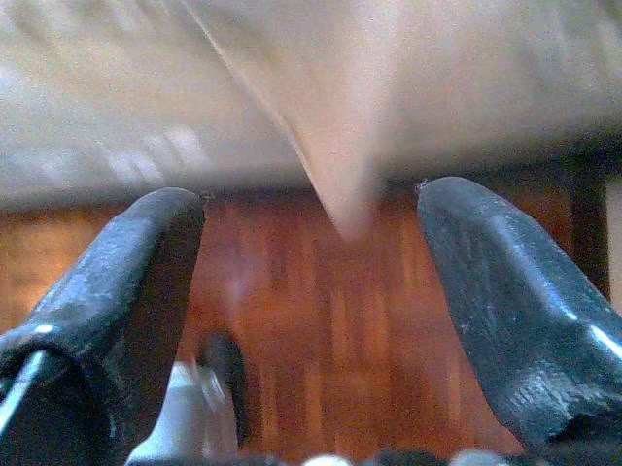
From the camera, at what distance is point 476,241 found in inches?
2.83

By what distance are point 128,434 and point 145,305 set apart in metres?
0.021

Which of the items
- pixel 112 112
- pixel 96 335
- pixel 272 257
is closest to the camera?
pixel 96 335

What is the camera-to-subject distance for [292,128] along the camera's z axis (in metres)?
0.239

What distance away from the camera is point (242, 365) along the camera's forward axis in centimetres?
65.5

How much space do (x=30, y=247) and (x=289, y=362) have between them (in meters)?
0.486

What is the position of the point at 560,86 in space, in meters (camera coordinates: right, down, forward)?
(0.172, -0.099, 0.266)

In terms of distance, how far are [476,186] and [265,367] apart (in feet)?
2.087

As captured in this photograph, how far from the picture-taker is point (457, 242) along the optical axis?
0.079 m

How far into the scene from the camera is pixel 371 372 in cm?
66.5

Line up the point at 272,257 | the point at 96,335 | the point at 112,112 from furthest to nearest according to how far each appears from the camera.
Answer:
the point at 272,257, the point at 112,112, the point at 96,335

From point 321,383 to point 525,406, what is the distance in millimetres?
653

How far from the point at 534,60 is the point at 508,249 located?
0.771ft

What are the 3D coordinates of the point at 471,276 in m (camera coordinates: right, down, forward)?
(0.031, 0.009, 0.074)

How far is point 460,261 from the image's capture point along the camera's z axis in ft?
0.257

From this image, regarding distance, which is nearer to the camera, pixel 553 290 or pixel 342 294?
pixel 553 290

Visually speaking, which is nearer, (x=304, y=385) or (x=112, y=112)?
(x=112, y=112)

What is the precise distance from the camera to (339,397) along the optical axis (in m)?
0.672

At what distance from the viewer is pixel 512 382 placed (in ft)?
0.208

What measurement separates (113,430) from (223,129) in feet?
0.789

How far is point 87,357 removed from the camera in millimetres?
54

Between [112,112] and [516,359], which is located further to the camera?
[112,112]

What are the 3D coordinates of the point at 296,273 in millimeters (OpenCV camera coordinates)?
(-24, 73, 654)
